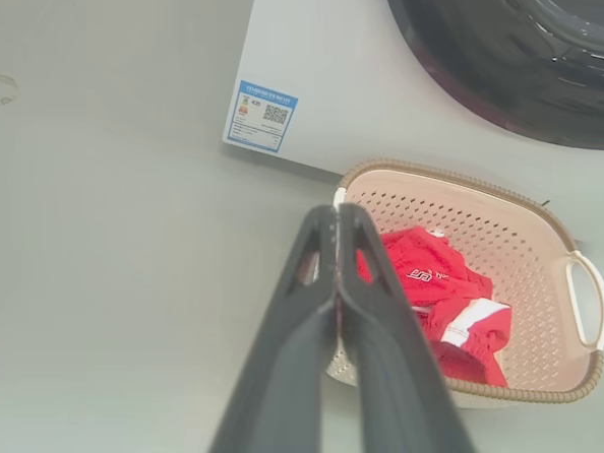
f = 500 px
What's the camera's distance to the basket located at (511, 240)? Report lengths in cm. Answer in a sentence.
Along the camera's viewing axis, the basket located at (511, 240) is 64.5 centimetres out.
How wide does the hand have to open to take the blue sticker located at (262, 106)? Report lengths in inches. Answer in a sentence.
The width of the blue sticker located at (262, 106) is 2.7 inches.
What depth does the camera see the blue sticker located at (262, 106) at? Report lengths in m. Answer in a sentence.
From where the picture was taken, the blue sticker located at (262, 106) is about 0.602 metres away.
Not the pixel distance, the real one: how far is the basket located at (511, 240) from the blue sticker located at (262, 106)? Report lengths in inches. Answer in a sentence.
The estimated distance from the blue sticker located at (262, 106) to the basket located at (511, 240) is 14.1 inches.
